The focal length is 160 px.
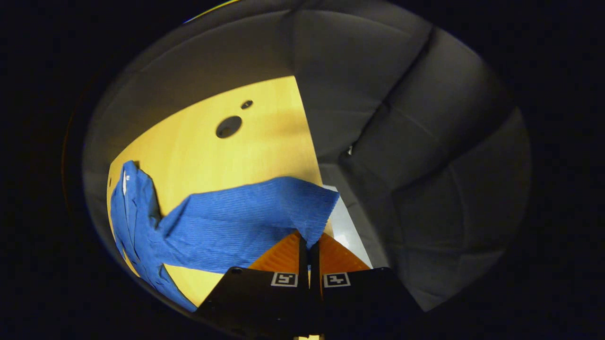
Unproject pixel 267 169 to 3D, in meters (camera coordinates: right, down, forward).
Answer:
(-0.050, -0.007, 0.205)

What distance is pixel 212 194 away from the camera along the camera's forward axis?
0.603 feet

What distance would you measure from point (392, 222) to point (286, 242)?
2.051 ft

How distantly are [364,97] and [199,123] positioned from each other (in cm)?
45.0

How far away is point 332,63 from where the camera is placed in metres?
0.257

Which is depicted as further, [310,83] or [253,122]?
[310,83]

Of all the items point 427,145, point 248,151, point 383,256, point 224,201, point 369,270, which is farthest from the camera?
point 383,256

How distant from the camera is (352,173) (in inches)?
30.38

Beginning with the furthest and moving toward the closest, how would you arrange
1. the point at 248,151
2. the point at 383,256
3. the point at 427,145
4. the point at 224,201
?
1. the point at 383,256
2. the point at 427,145
3. the point at 248,151
4. the point at 224,201

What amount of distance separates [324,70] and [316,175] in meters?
0.295

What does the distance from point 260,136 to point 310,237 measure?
0.184 meters

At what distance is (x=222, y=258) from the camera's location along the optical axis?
0.142 meters

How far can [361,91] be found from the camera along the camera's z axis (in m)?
0.352

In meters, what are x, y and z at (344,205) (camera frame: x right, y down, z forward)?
(0.249, 0.216, 0.865)

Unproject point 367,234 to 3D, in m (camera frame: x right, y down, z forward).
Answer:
(0.359, 0.381, 0.723)

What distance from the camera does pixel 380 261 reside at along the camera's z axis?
0.628m

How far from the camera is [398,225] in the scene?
0.513 m

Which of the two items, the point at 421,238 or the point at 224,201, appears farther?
the point at 421,238

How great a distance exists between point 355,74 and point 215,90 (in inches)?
13.81

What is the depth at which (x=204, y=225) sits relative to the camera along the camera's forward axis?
0.550ft

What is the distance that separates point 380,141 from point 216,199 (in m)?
0.534

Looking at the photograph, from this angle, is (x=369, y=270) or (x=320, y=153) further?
(x=320, y=153)

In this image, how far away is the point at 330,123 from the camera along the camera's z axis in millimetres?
501
